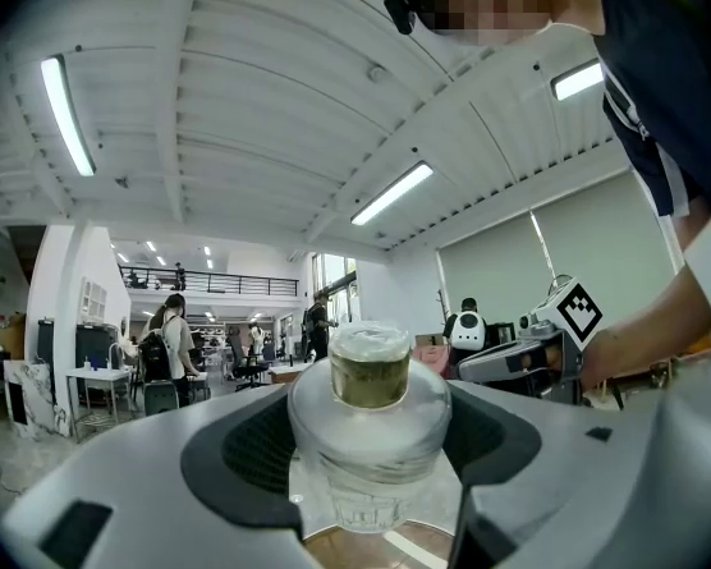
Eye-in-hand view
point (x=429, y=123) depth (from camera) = 5ft
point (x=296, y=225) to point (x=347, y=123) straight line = 6ft
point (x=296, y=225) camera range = 10ft
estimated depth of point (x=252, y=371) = 9ft
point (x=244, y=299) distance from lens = 18ft
